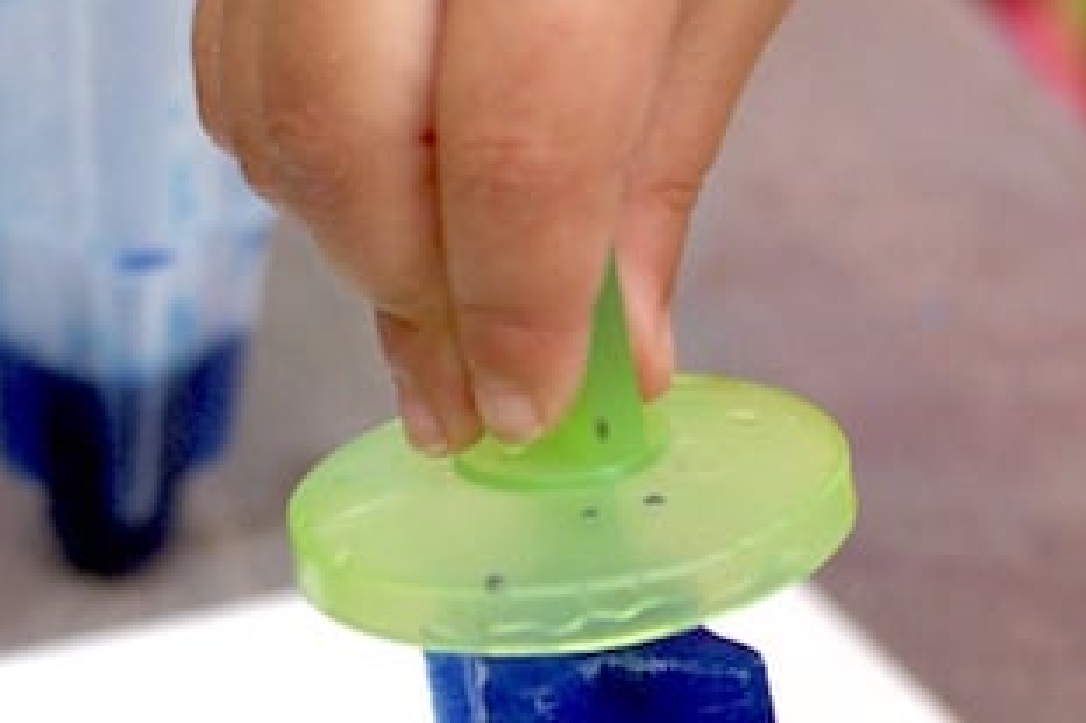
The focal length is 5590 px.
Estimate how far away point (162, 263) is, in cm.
68.3
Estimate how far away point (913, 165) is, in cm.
78.0
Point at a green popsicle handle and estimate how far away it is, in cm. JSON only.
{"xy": [581, 518], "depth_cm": 54.7}
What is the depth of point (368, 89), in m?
0.52
